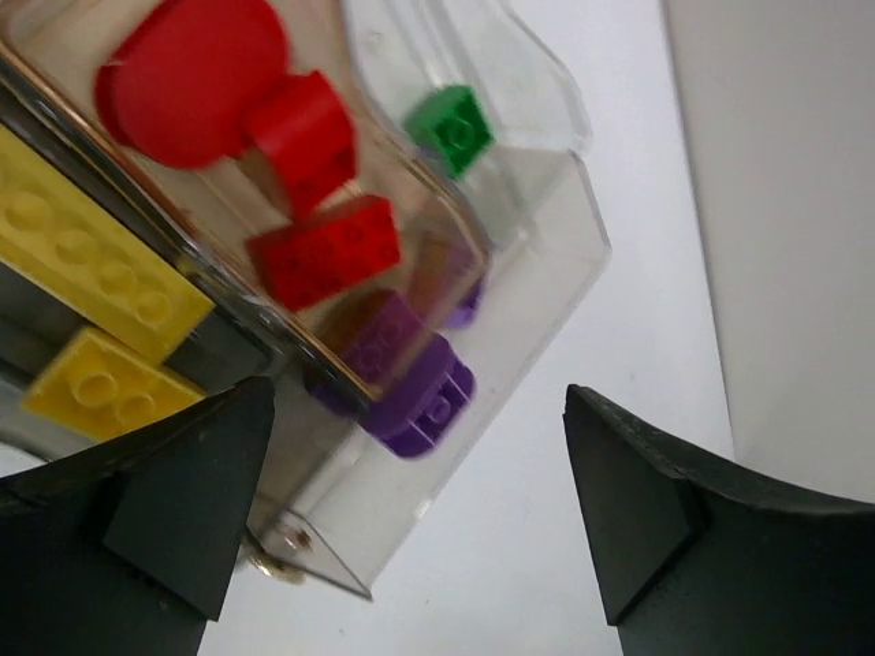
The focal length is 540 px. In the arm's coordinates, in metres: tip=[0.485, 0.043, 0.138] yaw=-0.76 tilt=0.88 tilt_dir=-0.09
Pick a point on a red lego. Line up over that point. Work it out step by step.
Red lego: at (302, 129)
Spot straight below the gripper: (293, 327)
Offset right in the picture: about 0.016 m
Offset up in the picture: about 0.068 m
Picture right, in the arm's axes = (cos(yaw), sin(yaw)) = (cos(-0.76), sin(-0.76)) = (0.725, -0.689)
Picture up, in the arm's axes = (-sin(yaw), cos(yaw)) = (0.689, 0.725)
Move = offset right * picture right + offset up * picture up = 0.016 * (0.725, -0.689) + 0.068 * (0.689, 0.725) = (0.058, 0.038) m
Goal = tip + move = (0.485, 0.043) + (0.058, 0.038) = (0.543, 0.081) m
Length of the move = sqrt(0.058^2 + 0.038^2) = 0.069 m
Already lined up (within 0.02 m)? 0.069 >= 0.02, so no
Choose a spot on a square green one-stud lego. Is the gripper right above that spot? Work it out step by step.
Square green one-stud lego: at (447, 126)
Spot straight below the gripper: (293, 327)
Offset right in the picture: about 0.103 m
Offset up in the picture: about 0.067 m
Picture right, in the arm's axes = (cos(yaw), sin(yaw)) = (cos(-0.76), sin(-0.76)) = (0.725, -0.689)
Picture up, in the arm's axes = (-sin(yaw), cos(yaw)) = (0.689, 0.725)
Move = offset right * picture right + offset up * picture up = 0.103 * (0.725, -0.689) + 0.067 * (0.689, 0.725) = (0.121, -0.022) m
Goal = tip + move = (0.485, 0.043) + (0.121, -0.022) = (0.606, 0.021) m
Length of the move = sqrt(0.121^2 + (-0.022)^2) = 0.123 m
Lined up (within 0.02 m)? 0.123 >= 0.02, so no
